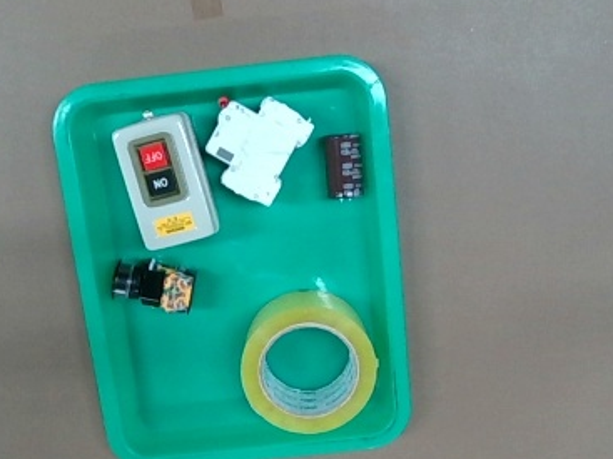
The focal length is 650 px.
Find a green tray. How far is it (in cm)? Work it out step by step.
Pixel: (172, 389)
Edge pixels: (79, 280), (400, 248)
Apparent size = √((400 − 79)² + (280 − 248)²) = 323 px
Actual size ≈ 26.2 cm
Depth = focal length × actual size ÷ apparent size = 650 × 26.2 ÷ 323 = 52.7 cm
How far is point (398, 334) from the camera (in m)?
0.541
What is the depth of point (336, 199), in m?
0.541
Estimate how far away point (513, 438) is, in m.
0.592
